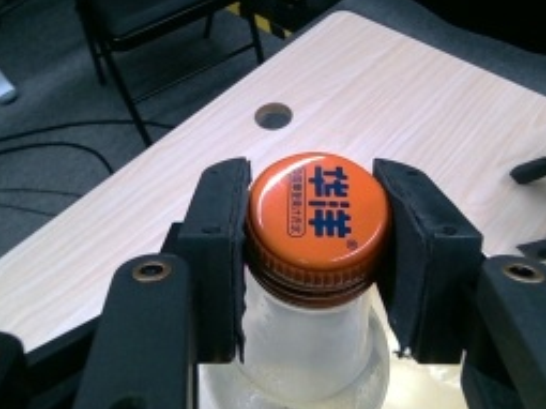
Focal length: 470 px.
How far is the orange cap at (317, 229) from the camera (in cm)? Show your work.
Physical span ≈ 3.1 cm
Endpoints: (317, 153), (317, 307)
Span in the image = 307 − 153 = 154 px
Distance = focal length × physical span ÷ span in the image = 470 × 3.1 ÷ 154 = 9.5 cm
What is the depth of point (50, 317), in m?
0.466
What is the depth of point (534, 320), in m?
0.060
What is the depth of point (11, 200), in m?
1.382
